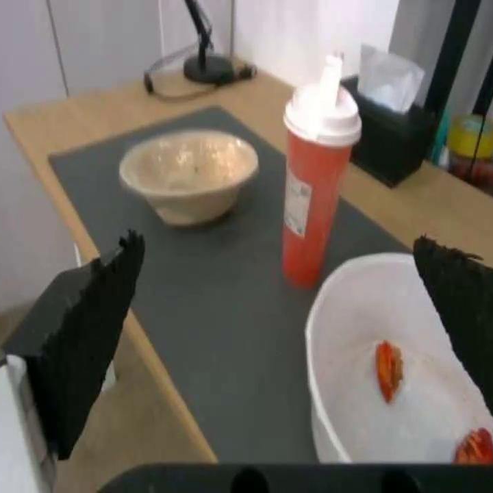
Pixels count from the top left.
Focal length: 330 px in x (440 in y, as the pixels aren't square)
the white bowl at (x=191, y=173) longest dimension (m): 0.197
